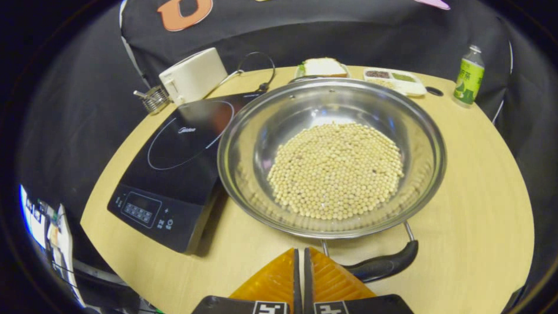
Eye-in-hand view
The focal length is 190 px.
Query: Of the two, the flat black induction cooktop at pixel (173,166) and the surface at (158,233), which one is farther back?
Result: Of the two, the flat black induction cooktop at pixel (173,166) and the surface at (158,233), the farther is the flat black induction cooktop at pixel (173,166).
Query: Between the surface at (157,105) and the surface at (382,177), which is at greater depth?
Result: Between the surface at (157,105) and the surface at (382,177), the greater distance from the camera belongs to the surface at (157,105).
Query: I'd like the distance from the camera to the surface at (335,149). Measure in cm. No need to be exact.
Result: Along the camera's viewing axis, the surface at (335,149) is 25 cm out.
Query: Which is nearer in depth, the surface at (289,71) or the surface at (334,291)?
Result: Comparing the surface at (289,71) and the surface at (334,291), the smaller distance from the camera belongs to the surface at (334,291).
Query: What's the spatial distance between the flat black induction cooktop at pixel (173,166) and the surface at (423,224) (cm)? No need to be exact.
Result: The Euclidean distance from the flat black induction cooktop at pixel (173,166) to the surface at (423,224) measures 36 cm.
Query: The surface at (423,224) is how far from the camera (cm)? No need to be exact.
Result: The range from the camera to the surface at (423,224) is 17 cm.
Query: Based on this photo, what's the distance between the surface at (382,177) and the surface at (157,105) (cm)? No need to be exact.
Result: The surface at (382,177) and the surface at (157,105) sit about 74 cm from each other.
